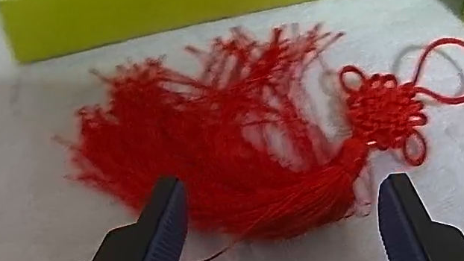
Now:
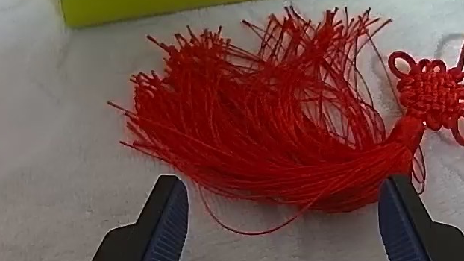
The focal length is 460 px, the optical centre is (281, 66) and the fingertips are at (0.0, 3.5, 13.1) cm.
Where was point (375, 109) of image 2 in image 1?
[321, 129]
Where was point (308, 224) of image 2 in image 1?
[250, 251]
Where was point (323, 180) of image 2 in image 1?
[264, 206]
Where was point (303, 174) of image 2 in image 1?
[244, 200]
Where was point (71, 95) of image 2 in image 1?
[22, 131]
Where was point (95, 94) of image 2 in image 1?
[43, 129]
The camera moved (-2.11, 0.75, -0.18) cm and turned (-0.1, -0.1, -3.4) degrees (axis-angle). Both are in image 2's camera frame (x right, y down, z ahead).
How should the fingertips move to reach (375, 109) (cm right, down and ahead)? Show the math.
Match in image 1: (321, 129)
Lens distortion: small
Corrected for the turn = (321, 129) rotated by (0.1, 0.1, 3.4) degrees = (318, 130)
Disparity in x = 318 - 375 = -57 px
Pixels from centre = 318 - 281 = 37 px
Depth = (focal length × move right - pixels from centre × move ahead) / disparity = (460 × (-2.11) - 37 × (-0.18)) / (-57) = (-970.6 - (-6.66)) / (-57) = -963.94 / (-57) = 16.9 cm
Right of the camera = (x - centre x) × depth / focal length = (375 - 281) × 16.9 / 460 = 3.5 cm
Down from the camera = (y - centre y) × depth / focal length = (109 - 66) × 16.9 / 460 = 1.6 cm
From the fingertips = (right, down, depth) - fingertips = (3.5, 1.6, 16.9) - (0.0, 3.5, 13.1) = (3.5, -1.9, 3.8) cm
If I closed now, would that point be between the fingertips? no
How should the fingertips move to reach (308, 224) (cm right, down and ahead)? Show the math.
Match in image 1: (250, 251)
Lens distortion: large, but it has little effect on this depth
Corrected for the turn = (250, 251) rotated by (0.1, 0.1, 3.4) degrees = (240, 248)
Disparity in x = 240 - 308 = -68 px
Pixels from centre = 240 - 281 = -41 px
Depth = (focal length × move right - pixels from centre × move ahead) / disparity = (460 × (-2.11) - (-41) × (-0.18)) / (-68) = (-970.6 - 7.38) / (-68) = -977.98 / (-68) = 14.4 cm
Right of the camera ≈ 0.9 cm
Down from the camera ≈ 5.2 cm
From the fingertips = (right, down, depth) - fingertips = (0.9, 5.2, 14.4) - (0.0, 3.5, 13.1) = (0.9, 1.7, 1.3) cm
If I closed now, would that point be between the fingertips? no
